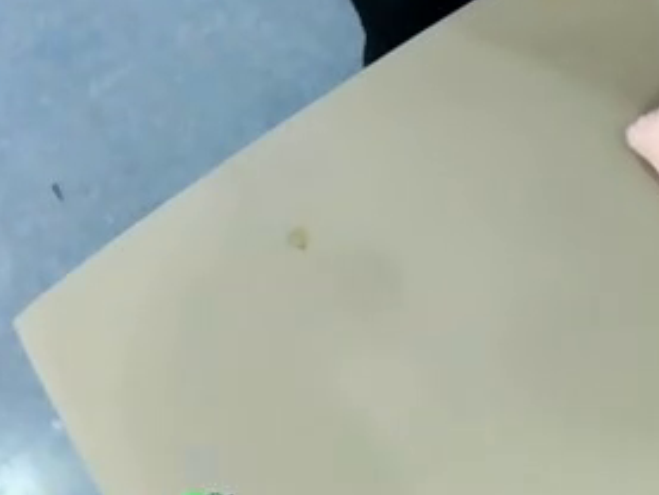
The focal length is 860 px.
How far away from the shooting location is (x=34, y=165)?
1862mm

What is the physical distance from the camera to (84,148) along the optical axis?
6.071ft

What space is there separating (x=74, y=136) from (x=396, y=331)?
1.366 m

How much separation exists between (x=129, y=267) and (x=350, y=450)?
25.4 cm

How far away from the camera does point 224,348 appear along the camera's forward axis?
2.336 ft

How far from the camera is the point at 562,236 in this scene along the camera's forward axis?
0.688m

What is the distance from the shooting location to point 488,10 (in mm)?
770

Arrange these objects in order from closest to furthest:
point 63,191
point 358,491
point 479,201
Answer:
point 358,491 → point 479,201 → point 63,191

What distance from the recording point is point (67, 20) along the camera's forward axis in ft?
6.493

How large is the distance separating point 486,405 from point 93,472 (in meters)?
0.334

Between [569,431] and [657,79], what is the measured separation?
32.3 centimetres

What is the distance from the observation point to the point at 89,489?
5.274 feet

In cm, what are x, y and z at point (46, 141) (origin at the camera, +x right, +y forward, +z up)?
(-64.2, 187.5, 23.6)

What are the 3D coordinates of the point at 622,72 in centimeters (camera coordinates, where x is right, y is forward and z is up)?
(25.6, 72.6, 15.8)

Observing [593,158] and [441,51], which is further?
[441,51]

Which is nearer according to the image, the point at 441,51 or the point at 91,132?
the point at 441,51

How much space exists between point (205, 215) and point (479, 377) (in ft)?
0.903

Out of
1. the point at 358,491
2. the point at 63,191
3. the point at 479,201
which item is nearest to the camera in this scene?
the point at 358,491

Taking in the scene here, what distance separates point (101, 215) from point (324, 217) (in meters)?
1.161

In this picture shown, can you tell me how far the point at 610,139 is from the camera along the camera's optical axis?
708 mm

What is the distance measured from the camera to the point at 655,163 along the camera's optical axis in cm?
67.3

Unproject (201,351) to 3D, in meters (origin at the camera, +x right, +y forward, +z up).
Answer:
(-0.109, 0.715, -0.085)

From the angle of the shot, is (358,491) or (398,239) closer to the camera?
(358,491)
